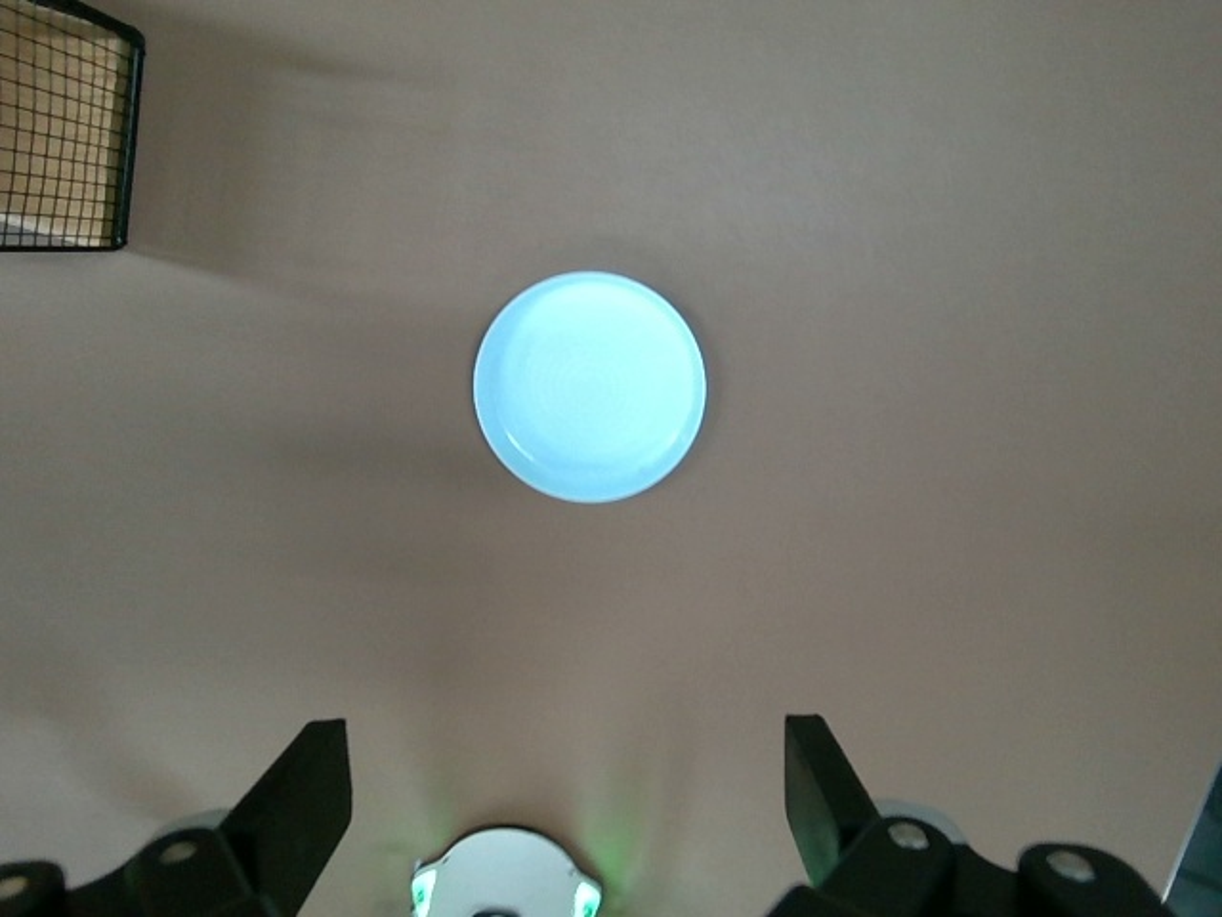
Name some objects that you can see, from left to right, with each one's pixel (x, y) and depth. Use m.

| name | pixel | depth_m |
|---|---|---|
| black wire basket | [71, 71] | 0.500 |
| light blue plate | [590, 386] | 0.601 |

